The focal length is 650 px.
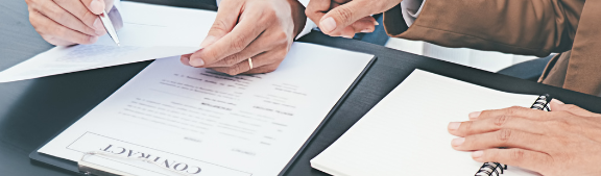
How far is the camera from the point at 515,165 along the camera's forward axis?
2.40 ft

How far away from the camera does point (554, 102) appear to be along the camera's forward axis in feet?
2.80

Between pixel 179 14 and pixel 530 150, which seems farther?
pixel 179 14

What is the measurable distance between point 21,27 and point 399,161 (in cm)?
75

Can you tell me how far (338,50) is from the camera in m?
1.04

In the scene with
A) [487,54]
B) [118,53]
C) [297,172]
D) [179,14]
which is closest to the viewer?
[297,172]

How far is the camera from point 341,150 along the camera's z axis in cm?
76

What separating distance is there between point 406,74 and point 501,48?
1.01 ft

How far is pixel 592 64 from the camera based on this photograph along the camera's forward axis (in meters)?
1.19

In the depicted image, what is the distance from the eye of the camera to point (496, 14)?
1130 millimetres

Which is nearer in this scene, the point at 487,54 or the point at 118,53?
the point at 118,53

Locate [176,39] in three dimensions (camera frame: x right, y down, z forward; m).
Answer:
(-0.19, -0.08, 1.00)

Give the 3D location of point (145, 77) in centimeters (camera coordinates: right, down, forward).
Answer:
(-23, -2, 95)

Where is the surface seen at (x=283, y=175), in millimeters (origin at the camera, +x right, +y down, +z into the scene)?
(-20, 97, 722)

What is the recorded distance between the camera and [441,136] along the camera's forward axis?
79 cm

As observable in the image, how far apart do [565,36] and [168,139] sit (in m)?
0.83

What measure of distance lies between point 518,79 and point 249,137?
16.0 inches

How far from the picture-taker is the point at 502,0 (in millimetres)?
1132

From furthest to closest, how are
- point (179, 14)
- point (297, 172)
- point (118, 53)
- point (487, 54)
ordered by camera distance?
point (487, 54)
point (179, 14)
point (118, 53)
point (297, 172)

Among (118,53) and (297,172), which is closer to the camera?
(297,172)

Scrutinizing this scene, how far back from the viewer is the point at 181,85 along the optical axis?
3.04 feet

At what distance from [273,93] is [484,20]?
1.37ft

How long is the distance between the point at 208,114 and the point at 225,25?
0.19 metres
